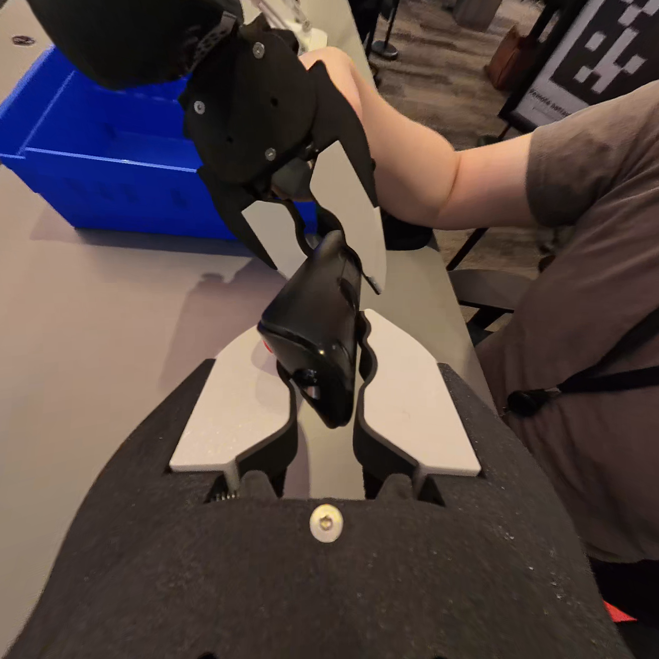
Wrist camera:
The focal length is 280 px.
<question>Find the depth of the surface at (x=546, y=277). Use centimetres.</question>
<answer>Approx. 33.3 centimetres.</answer>
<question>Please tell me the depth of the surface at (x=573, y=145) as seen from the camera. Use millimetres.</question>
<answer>Approx. 276 millimetres.</answer>
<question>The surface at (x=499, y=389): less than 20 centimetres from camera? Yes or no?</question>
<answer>No.</answer>
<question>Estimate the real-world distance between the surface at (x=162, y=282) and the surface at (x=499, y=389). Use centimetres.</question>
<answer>Approx. 44.5 centimetres.</answer>
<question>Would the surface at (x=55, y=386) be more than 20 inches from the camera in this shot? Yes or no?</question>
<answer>No.</answer>
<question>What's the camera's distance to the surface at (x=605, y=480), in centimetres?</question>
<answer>Approx. 26.8 centimetres.</answer>
